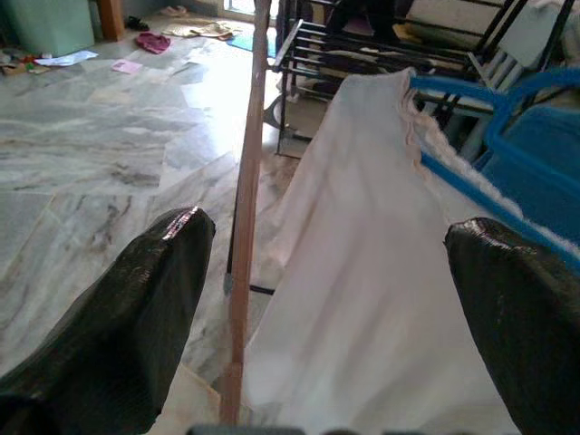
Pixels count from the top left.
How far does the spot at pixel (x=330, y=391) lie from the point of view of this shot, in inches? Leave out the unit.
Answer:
19.4
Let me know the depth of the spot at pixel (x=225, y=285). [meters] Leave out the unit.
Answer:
0.970
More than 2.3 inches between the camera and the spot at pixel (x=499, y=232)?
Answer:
yep
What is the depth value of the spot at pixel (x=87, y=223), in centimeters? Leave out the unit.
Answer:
106.5
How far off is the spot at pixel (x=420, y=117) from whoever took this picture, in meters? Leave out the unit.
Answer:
0.310
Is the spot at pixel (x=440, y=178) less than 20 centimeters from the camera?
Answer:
nope
